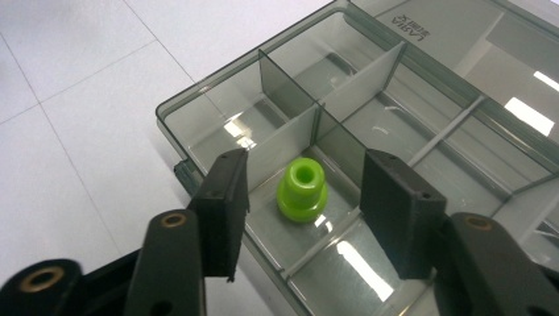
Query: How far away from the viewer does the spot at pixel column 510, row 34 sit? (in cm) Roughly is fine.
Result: Roughly 21 cm.
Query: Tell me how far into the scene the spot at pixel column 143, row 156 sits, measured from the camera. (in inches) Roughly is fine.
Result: Roughly 7 in.
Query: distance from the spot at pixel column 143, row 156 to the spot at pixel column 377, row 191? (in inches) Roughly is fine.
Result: Roughly 6 in.
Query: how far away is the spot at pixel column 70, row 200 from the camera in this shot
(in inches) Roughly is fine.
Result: Roughly 7 in.
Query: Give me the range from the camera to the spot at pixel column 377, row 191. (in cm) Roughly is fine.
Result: Roughly 9 cm.
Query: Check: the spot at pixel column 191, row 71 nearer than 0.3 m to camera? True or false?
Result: True.
